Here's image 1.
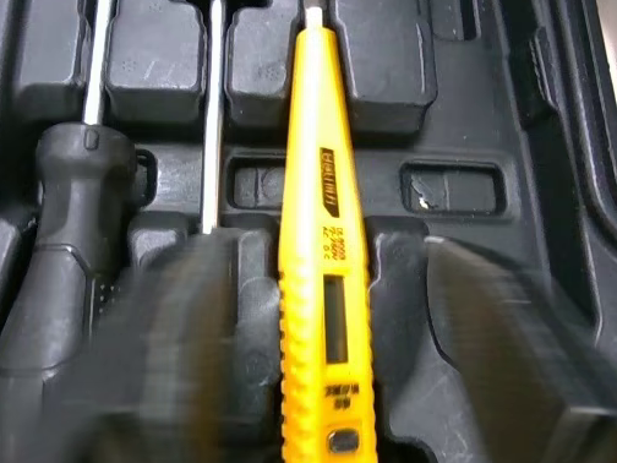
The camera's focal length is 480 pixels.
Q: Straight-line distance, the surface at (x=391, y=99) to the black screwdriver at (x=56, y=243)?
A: Roughly 7.6 cm
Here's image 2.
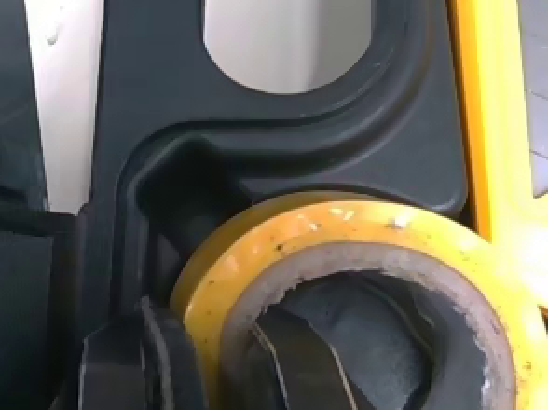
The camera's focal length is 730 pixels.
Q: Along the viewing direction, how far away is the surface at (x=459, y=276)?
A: Roughly 9.7 cm
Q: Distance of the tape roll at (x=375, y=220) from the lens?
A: Roughly 9.6 cm
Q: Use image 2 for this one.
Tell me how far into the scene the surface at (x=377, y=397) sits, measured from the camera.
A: Roughly 9.8 cm
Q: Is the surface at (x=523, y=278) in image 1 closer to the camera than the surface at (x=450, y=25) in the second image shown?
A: Yes
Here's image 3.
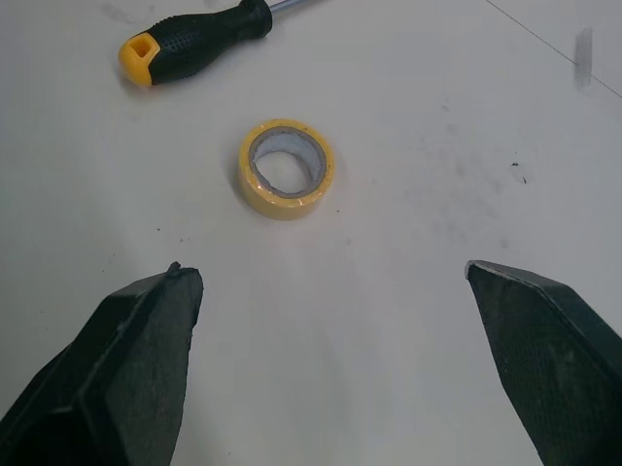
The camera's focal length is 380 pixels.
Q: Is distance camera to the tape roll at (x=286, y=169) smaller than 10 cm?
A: No
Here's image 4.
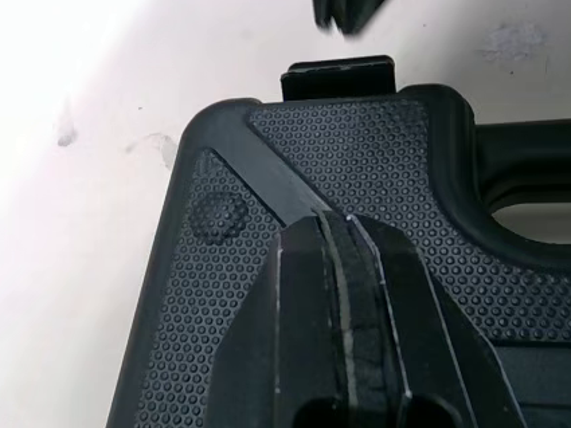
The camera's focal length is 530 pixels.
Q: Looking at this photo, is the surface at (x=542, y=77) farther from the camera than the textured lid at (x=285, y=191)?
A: Yes
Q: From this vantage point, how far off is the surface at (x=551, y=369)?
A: Roughly 8.6 cm
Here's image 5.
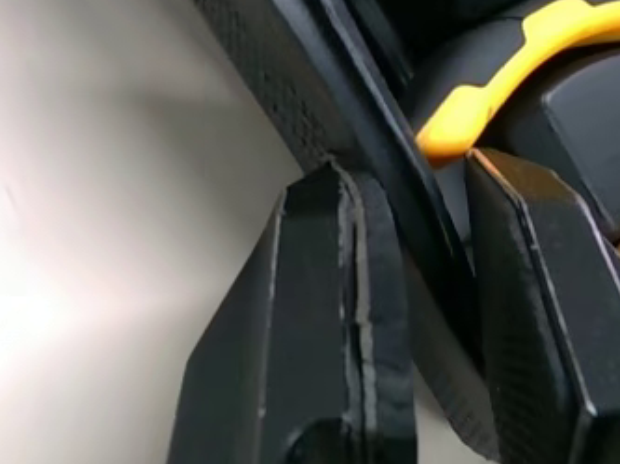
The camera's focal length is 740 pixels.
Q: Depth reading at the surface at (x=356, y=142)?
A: Roughly 8.5 cm
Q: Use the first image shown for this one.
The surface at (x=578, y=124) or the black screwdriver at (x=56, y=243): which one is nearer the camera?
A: The black screwdriver at (x=56, y=243)
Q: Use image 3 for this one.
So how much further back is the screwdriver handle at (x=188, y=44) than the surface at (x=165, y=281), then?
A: Roughly 10.3 cm
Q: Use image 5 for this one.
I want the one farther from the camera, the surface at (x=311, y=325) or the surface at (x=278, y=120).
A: The surface at (x=278, y=120)
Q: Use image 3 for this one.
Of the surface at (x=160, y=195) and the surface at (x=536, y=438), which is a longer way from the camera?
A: The surface at (x=160, y=195)
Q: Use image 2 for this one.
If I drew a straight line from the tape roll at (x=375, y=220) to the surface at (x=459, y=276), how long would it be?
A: Roughly 1.3 cm
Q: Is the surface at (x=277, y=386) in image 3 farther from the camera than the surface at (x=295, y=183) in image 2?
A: Yes
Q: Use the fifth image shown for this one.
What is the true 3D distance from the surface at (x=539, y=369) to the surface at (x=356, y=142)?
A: Roughly 3.5 cm
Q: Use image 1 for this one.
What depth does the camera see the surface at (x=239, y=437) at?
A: Roughly 9.1 cm
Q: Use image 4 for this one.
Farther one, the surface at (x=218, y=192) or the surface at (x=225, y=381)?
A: The surface at (x=218, y=192)
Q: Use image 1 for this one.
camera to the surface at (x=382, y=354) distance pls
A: Roughly 10.5 cm
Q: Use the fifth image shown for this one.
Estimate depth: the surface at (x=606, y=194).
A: Roughly 10.7 cm
